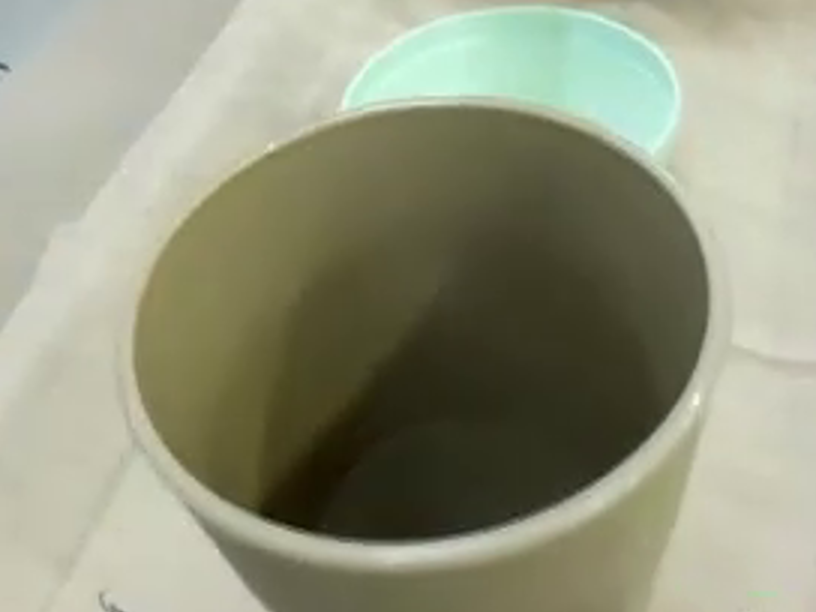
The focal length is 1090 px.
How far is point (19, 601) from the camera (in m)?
0.30
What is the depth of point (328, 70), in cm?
45.9
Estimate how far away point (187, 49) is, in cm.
51.7
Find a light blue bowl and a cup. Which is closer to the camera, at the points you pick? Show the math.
Light blue bowl: pixel (568, 61), depth ≈ 39.1 cm
Cup: pixel (421, 355), depth ≈ 21.5 cm
Comparison: 21.5 < 39.1
Closer: cup
